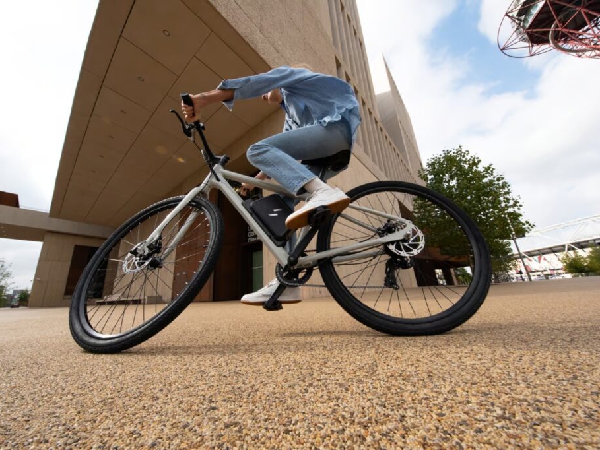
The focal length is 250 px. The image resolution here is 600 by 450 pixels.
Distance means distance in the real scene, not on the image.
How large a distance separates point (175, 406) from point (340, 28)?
49.0ft

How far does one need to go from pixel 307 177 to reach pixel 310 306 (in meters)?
2.43

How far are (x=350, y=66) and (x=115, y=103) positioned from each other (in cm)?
936

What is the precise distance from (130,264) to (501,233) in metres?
12.6

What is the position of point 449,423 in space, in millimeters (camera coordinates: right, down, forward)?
(264, 351, 430)

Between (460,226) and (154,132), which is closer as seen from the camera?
(460,226)

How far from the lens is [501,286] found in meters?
8.96

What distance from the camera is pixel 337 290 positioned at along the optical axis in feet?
4.14

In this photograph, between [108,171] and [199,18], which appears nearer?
[199,18]

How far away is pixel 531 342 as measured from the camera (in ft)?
2.80

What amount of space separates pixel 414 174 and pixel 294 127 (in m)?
26.1

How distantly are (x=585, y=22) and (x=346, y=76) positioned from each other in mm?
20701

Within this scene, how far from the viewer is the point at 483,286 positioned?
1195mm

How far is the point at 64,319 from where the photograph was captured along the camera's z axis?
320 centimetres

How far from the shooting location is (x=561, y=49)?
58.4ft

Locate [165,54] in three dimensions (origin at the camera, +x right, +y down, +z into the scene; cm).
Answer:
(-272, -347, 507)

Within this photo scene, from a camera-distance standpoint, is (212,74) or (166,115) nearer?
(212,74)

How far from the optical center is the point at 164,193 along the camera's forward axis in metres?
11.4

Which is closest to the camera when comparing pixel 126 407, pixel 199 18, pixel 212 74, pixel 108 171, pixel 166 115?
pixel 126 407

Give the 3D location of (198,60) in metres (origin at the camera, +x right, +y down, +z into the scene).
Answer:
(-2.12, -3.46, 5.23)

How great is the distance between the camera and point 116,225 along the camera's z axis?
15.7m

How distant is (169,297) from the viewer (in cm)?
948

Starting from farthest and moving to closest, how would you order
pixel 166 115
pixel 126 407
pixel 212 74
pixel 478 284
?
pixel 166 115 > pixel 212 74 > pixel 478 284 > pixel 126 407
